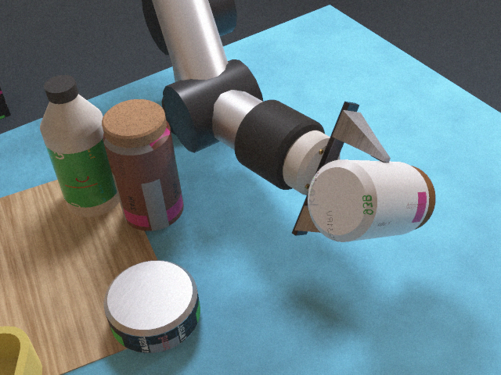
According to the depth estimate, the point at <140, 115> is 25.1 in from the camera.
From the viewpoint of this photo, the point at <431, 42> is 86.0 in away.
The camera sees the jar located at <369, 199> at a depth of 20.1 in.
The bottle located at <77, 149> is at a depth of 26.1 in.
